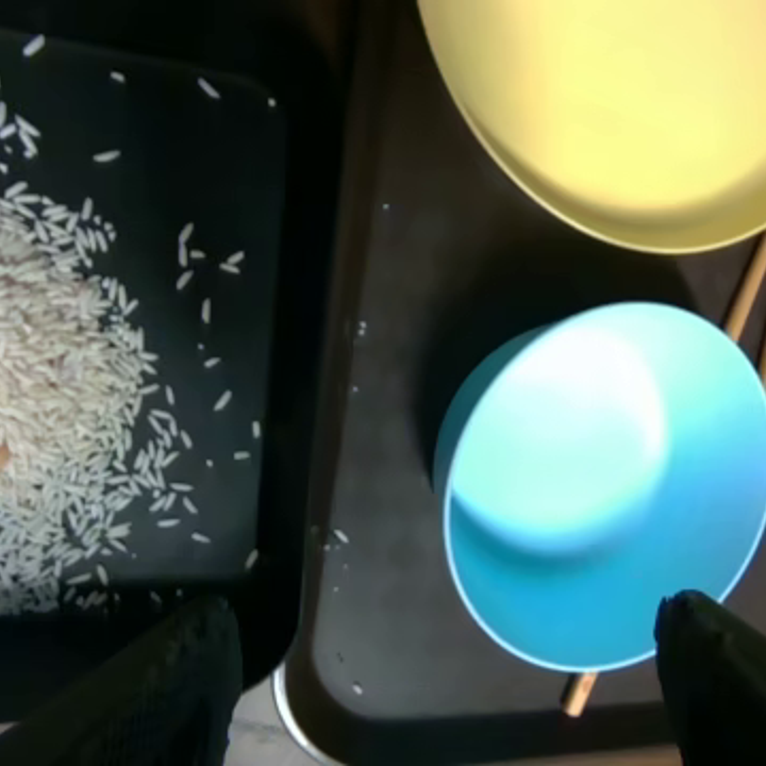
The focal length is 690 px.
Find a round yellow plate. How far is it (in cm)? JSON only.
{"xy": [662, 113], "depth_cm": 24.6}
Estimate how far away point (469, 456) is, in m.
0.242
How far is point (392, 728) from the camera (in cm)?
25.7
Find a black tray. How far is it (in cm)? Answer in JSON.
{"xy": [464, 269], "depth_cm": 23.5}
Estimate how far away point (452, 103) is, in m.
0.223
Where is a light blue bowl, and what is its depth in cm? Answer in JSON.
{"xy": [605, 450], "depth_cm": 25.7}
